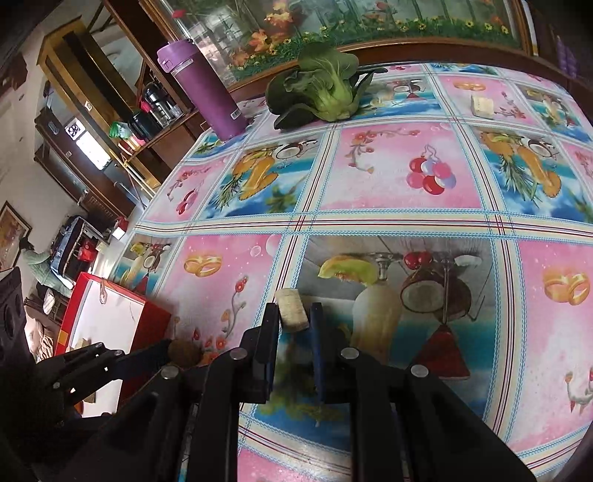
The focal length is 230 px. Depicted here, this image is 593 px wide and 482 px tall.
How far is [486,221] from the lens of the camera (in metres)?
0.109

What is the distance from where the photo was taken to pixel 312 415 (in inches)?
3.82

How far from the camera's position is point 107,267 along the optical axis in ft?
7.444

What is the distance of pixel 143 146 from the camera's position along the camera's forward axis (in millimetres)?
1284

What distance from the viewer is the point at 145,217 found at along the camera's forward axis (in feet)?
1.015

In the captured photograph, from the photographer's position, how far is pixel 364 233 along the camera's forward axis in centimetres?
14.5

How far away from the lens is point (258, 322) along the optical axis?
0.142 m

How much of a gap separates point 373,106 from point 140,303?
36.3cm

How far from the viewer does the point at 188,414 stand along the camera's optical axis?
5.7 centimetres

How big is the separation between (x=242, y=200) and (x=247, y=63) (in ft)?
3.887

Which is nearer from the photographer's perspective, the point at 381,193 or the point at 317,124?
the point at 381,193

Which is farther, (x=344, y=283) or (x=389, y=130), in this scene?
(x=389, y=130)

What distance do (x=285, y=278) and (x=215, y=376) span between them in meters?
0.092

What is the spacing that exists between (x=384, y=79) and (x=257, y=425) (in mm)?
439

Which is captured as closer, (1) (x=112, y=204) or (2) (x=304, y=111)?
(2) (x=304, y=111)

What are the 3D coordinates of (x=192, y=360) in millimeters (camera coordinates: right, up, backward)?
(-73, -78, -139)

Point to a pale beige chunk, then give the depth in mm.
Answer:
(292, 310), 117 mm

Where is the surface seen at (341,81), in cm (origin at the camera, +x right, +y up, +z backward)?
(5.5, 19.7, -20.8)
